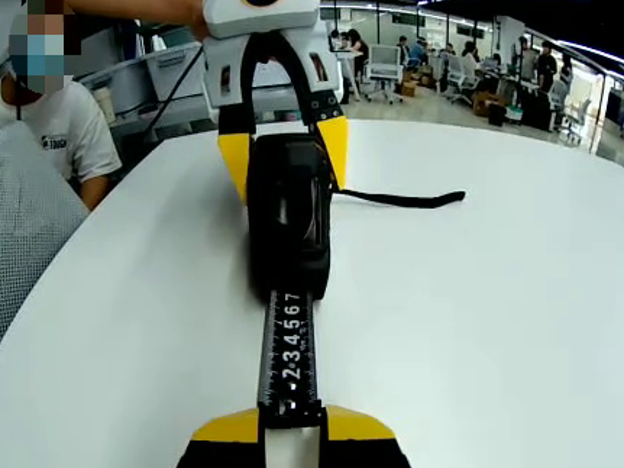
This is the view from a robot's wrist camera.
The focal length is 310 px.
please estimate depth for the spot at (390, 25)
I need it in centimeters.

I'd say 466.1 cm.

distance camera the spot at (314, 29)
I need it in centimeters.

Close to 19.1 cm.

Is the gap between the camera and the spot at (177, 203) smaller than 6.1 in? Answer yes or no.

No.

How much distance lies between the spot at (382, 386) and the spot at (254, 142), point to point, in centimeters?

About 16.0 cm apart.

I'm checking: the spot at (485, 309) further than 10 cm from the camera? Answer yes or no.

Yes.

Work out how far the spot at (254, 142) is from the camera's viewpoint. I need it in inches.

7.4 in or so.

